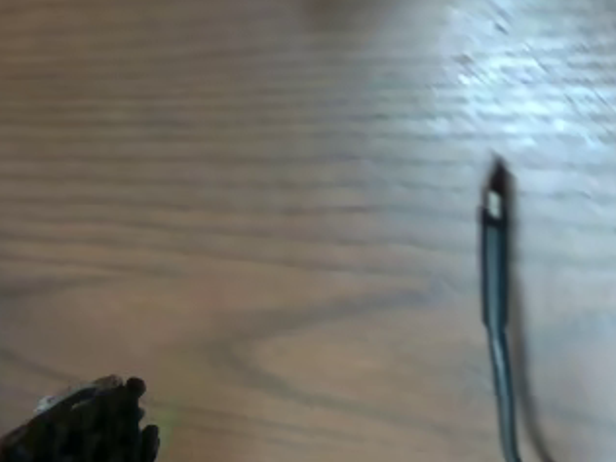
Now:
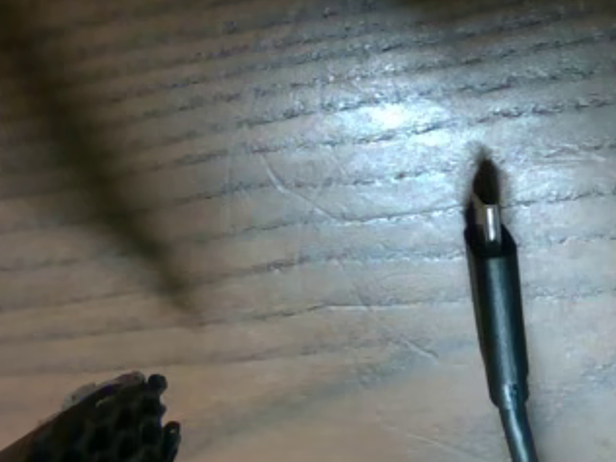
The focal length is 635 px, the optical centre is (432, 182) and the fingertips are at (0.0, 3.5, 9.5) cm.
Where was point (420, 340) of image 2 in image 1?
[447, 277]
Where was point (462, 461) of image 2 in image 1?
[469, 375]
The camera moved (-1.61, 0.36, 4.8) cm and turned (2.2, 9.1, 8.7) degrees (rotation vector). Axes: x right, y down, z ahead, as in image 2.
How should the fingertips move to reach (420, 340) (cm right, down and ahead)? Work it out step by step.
In image 1: (447, 277)
Lens distortion: small
With the camera's turn undone = (447, 277) rotated by (-2.2, -9.1, -8.7) degrees = (362, 307)
Parallax in x = 362 - 420 = -58 px
Pixels from centre = 362 - 432 = -70 px
Depth = (focal length * move right - pixels from centre * move ahead) / parallax = (635 * (-1.61) - (-70) * 4.8) / (-58) = (-1022.35 - (-336)) / (-58) = -686.35 / (-58) = 11.8 cm
Right of the camera = (x - centre x) * depth / focal length = (420 - 432) * 11.8 / 635 = -0.2 cm
Down from the camera = (y - centre y) * depth / focal length = (340 - 182) * 11.8 / 635 = 2.9 cm
Offset = (right, down, depth) - fingertips = (-0.2, 2.9, 11.8) - (0.0, 3.5, 9.5) = (-0.2, -0.6, 2.3) cm
Between the fingers? no
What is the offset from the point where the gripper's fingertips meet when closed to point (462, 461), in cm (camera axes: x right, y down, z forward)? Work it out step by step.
In image 1: (469, 375)
Lens distortion: small
With the camera's turn undone = (469, 375) rotated by (-2.2, -9.1, -8.7) degrees = (399, 402)
Parallax in x = 399 - 462 = -63 px
Pixels from centre = 399 - 432 = -33 px
Depth = (focal length * move right - pixels from centre * move ahead) / parallax = (635 * (-1.61) - (-33) * 4.8) / (-63) = (-1022.35 - (-158.4)) / (-63) = -863.95 / (-63) = 13.7 cm
Right of the camera = (x - centre x) * depth / focal length = (462 - 432) * 13.7 / 635 = 0.6 cm
Down from the camera = (y - centre y) * depth / focal length = (461 - 182) * 13.7 / 635 = 6.0 cm
Offset = (right, down, depth) - fingertips = (0.6, 6.0, 13.7) - (0.0, 3.5, 9.5) = (0.6, 2.5, 4.2) cm
Between the fingers? no
